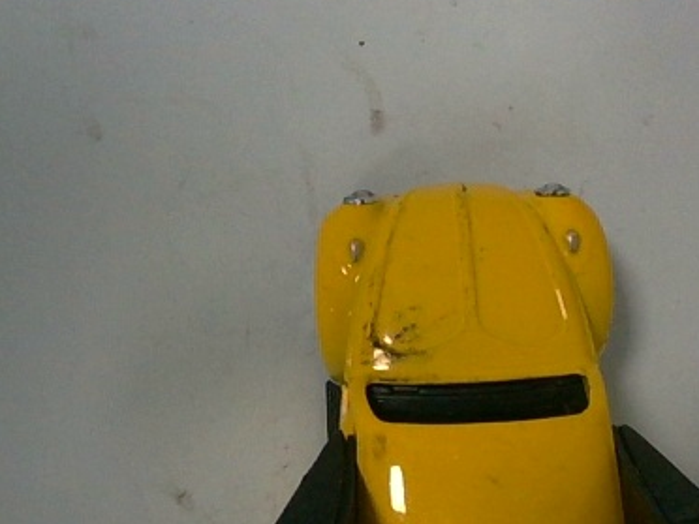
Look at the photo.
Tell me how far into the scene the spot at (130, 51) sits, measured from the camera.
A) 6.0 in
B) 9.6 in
A
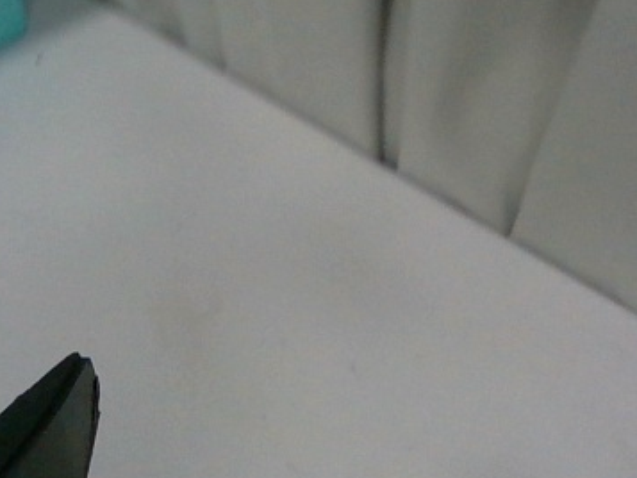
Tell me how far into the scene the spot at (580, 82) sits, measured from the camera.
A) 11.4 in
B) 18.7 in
A
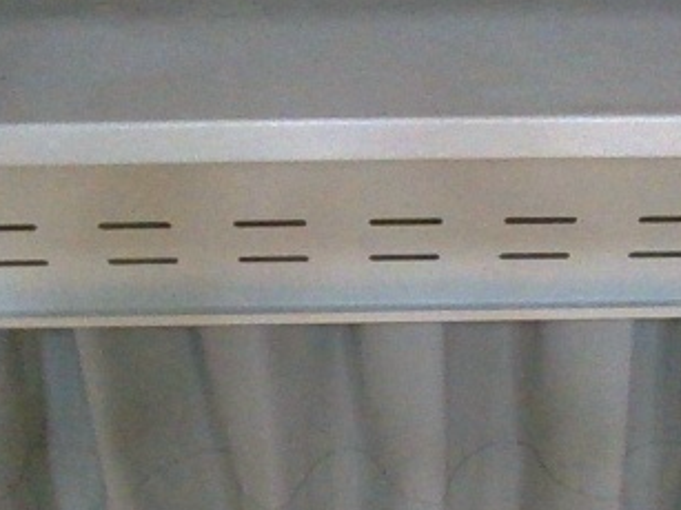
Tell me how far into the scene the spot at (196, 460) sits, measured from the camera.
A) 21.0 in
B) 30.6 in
B
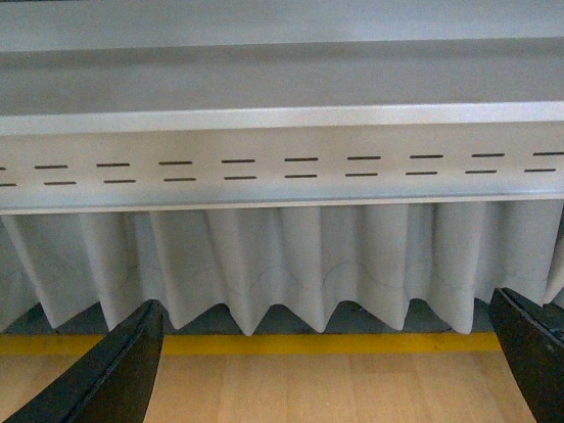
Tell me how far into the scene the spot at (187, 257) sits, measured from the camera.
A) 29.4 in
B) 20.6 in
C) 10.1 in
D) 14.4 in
A
